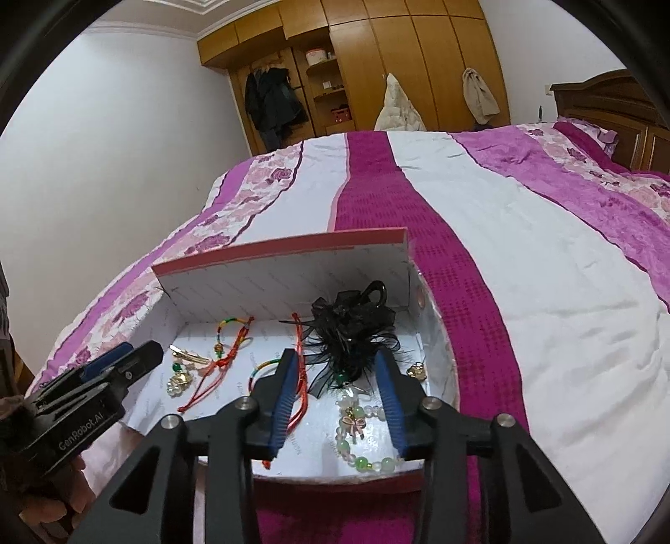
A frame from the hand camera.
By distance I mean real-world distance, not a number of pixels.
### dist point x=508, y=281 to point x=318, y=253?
roughly 18.8 centimetres

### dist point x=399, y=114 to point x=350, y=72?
roughly 62.4 centimetres

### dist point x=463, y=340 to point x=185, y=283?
roughly 27.4 centimetres

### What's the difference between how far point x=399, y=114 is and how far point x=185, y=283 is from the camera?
roughly 157.0 centimetres

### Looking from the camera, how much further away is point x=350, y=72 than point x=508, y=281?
roughly 149.4 centimetres

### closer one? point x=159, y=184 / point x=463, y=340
point x=463, y=340

